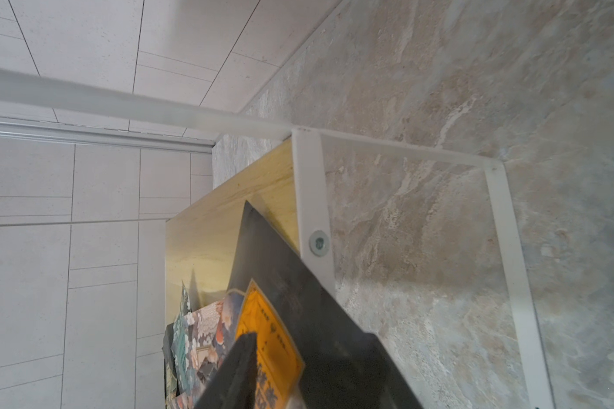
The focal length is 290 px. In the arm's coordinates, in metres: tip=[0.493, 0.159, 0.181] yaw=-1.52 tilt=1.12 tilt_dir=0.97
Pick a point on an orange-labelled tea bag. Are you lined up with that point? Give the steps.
Orange-labelled tea bag: pixel (268, 336)
Where the gripper would land if it went straight down: (307, 345)
Gap right in the image ≈ -0.011 m
Gap up in the image ≈ 0.001 m
Image right, in the arm's axes = (cos(yaw), sin(yaw)) = (cos(-1.52), sin(-1.52)) = (0.051, -0.999)
Image up, in the arm's axes = (-sin(yaw), cos(yaw)) = (0.999, 0.051)
Move = gap right * image right + gap up * image up = -0.011 * (0.051, -0.999) + 0.001 * (0.999, 0.051) = (0.000, 0.011) m
Target = tip + move = (0.493, 0.159) + (0.000, 0.011) = (0.493, 0.170) m
Distance to move = sqrt(0.000^2 + 0.011^2) = 0.011 m
Lined up (within 0.02 m)? 0.011 < 0.02, so yes
